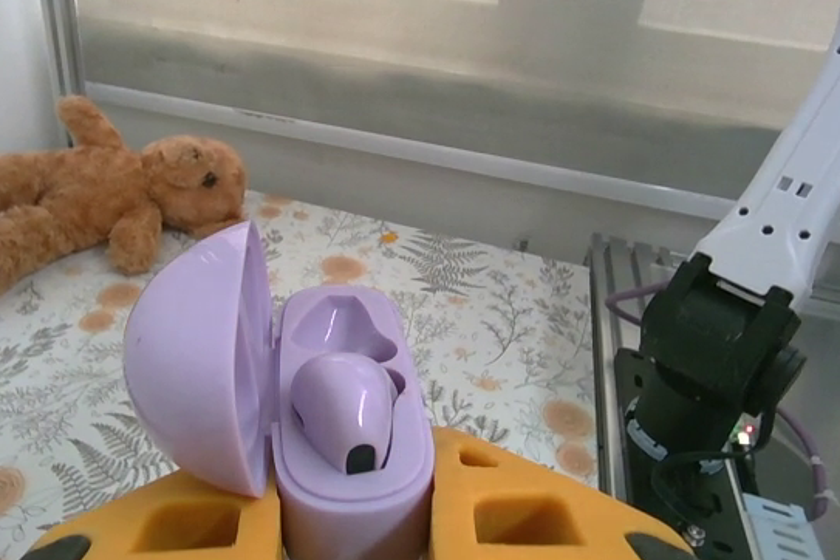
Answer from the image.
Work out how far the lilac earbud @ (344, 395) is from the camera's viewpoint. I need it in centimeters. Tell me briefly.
The lilac earbud @ (344, 395) lies at roughly 7.4 cm from the camera.
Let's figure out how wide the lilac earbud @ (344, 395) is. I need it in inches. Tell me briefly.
The estimated width of the lilac earbud @ (344, 395) is 0.5 in.
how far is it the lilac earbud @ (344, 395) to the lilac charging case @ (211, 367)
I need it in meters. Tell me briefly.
The distance separating the lilac earbud @ (344, 395) and the lilac charging case @ (211, 367) is roughly 0.017 m.
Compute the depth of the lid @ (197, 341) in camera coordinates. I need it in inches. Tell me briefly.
From where the picture was taken, the lid @ (197, 341) is about 2.8 in away.
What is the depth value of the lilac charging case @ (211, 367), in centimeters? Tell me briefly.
The camera is separated from the lilac charging case @ (211, 367) by 6.9 cm.
